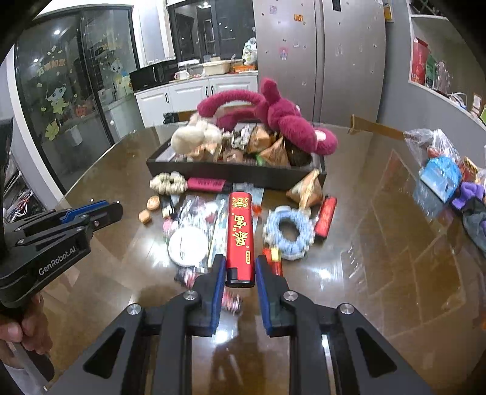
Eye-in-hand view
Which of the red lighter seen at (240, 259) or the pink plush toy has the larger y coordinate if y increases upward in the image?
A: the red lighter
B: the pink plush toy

B

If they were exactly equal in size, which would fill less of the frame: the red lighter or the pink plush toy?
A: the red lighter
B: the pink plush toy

B

